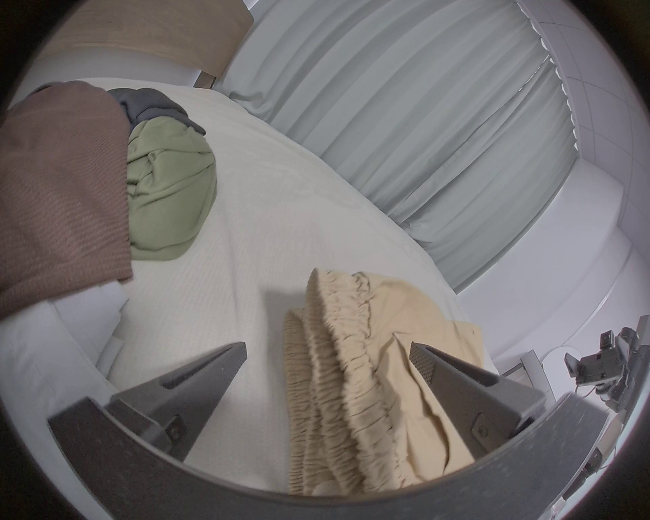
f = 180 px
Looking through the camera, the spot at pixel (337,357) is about 7 cm away.
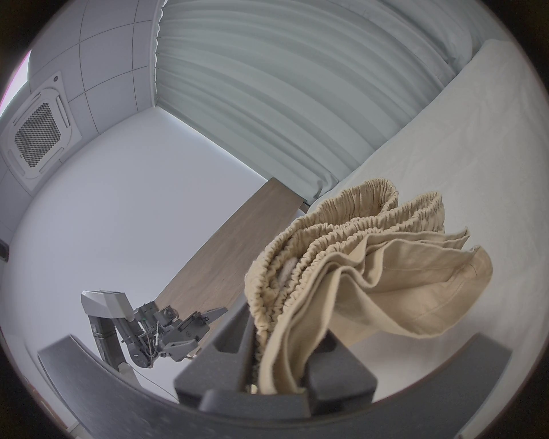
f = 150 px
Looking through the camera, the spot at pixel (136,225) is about 88 cm away.
